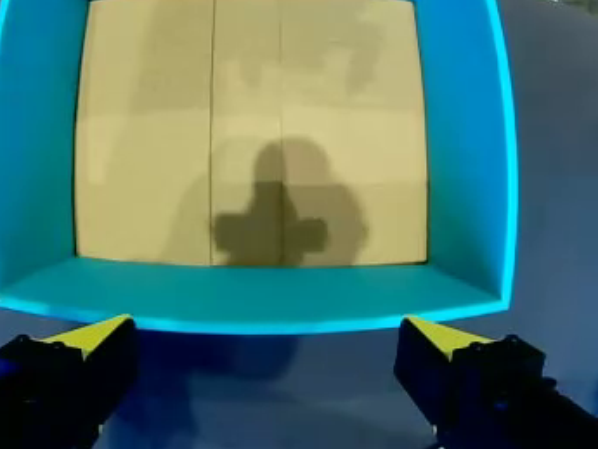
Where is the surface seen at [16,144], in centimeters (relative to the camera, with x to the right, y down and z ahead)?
(-22.0, -5.7, 21.9)

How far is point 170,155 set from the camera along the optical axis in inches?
12.83

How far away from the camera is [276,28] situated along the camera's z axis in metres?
0.319

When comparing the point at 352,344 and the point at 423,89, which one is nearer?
the point at 423,89

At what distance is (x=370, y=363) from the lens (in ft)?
1.217

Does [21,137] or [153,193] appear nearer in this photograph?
[21,137]

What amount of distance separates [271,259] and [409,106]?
0.202 m

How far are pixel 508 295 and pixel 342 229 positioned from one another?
6.67 inches

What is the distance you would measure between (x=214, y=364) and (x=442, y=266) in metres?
0.247

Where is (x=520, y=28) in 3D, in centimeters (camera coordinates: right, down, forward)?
(28.4, -23.1, 34.7)

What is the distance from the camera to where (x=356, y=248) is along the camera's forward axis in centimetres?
35.1

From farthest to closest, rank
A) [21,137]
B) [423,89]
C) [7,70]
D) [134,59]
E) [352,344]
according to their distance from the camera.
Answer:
[352,344]
[423,89]
[134,59]
[21,137]
[7,70]

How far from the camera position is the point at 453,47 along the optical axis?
269mm

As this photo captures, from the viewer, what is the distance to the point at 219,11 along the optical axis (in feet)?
1.024

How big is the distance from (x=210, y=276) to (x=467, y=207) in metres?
0.222

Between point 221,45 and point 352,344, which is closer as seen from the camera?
point 221,45

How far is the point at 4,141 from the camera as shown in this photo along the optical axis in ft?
0.666

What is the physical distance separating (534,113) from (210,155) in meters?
0.374

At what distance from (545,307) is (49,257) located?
559mm

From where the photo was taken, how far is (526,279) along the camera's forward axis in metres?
0.380

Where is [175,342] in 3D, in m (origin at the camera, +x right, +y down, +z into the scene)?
(-0.124, 0.124, 0.350)

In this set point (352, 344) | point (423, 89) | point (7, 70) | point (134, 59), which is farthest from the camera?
point (352, 344)

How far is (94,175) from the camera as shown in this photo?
0.321 meters
